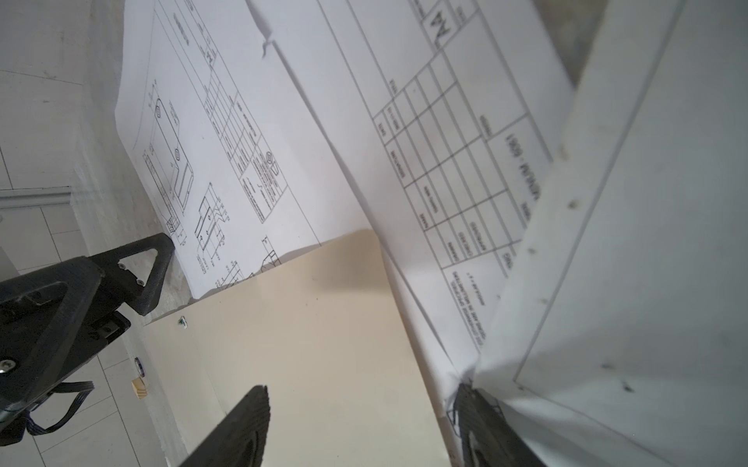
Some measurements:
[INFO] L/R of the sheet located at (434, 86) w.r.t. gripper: right
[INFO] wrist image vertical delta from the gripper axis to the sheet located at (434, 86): up by 93 millimetres
